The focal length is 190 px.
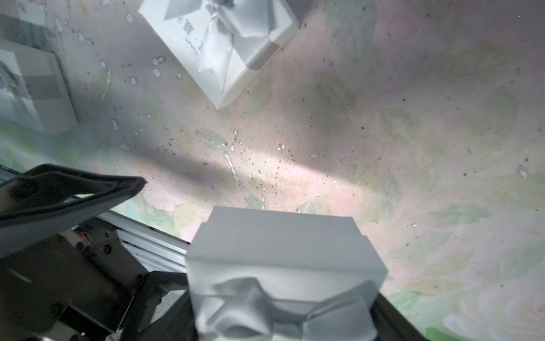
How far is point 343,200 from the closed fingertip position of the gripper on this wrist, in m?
0.115

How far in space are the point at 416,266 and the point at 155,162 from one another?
30.9 centimetres

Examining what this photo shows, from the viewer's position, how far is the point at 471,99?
12.8 centimetres

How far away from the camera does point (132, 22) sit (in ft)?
0.533

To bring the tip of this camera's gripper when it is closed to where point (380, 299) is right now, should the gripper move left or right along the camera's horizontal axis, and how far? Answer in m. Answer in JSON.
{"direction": "right", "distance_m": 0.043}

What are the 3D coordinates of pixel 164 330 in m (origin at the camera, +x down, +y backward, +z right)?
(0.051, -0.068, -0.040)

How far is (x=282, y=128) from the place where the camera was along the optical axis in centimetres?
17.0

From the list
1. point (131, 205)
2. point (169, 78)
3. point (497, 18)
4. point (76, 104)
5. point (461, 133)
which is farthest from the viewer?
point (131, 205)

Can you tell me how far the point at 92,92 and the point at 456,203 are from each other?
1.200 ft

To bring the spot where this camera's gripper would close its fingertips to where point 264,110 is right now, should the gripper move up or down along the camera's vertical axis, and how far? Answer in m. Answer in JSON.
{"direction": "up", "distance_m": 0.104}

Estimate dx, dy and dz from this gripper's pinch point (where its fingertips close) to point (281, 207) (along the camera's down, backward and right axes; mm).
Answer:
(-19, -114, 7)

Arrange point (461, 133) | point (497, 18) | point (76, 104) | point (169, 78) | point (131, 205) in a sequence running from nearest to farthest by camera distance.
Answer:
point (497, 18) → point (461, 133) → point (169, 78) → point (76, 104) → point (131, 205)

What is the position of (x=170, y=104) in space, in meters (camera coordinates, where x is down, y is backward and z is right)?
(-0.066, -0.188, -0.103)

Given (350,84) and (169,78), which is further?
(169,78)

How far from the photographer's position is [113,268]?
0.145 metres

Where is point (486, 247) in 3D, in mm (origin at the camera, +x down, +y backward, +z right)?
(58, -171, 189)

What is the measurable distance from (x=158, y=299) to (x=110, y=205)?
9.5 cm

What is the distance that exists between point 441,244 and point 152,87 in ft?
1.014

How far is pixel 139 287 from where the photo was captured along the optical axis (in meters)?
0.159

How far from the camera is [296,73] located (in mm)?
148

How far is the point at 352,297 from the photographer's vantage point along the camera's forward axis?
0.227 ft

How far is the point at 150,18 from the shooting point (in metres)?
0.123

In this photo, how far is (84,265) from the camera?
130 millimetres

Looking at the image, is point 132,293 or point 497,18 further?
point 132,293

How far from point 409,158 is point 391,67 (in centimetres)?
6.7

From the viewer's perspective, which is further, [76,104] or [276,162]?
[76,104]

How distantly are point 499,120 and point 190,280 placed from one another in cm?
20.4
